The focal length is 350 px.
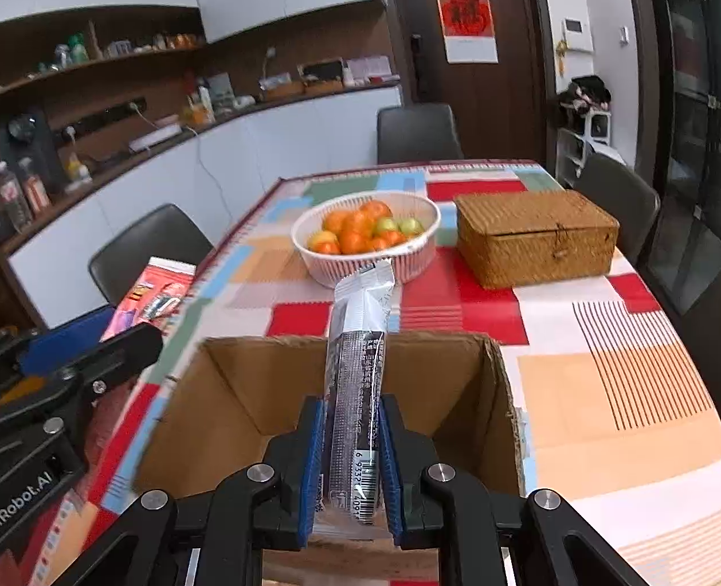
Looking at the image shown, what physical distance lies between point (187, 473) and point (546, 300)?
49.2 cm

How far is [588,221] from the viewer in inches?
18.17

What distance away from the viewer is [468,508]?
6.2 centimetres

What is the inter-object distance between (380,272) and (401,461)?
0.262ft

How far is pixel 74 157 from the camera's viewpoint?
1.070m

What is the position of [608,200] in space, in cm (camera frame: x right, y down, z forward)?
(56.2, -21.5, 63.9)

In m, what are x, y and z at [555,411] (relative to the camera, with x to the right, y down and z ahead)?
(0.212, 0.125, 0.325)

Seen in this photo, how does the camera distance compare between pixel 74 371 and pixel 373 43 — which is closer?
pixel 74 371

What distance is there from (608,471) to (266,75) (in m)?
2.408

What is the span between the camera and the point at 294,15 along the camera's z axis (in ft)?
4.728

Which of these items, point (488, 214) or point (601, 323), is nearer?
point (601, 323)

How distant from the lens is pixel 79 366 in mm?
95

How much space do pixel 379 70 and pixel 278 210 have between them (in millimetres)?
1407

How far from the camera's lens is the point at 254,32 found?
67.05 inches

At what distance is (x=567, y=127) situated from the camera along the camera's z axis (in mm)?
1724

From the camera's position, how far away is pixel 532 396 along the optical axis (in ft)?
1.140

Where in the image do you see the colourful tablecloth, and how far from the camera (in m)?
(602, 375), 0.345 m

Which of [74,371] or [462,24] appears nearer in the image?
[74,371]
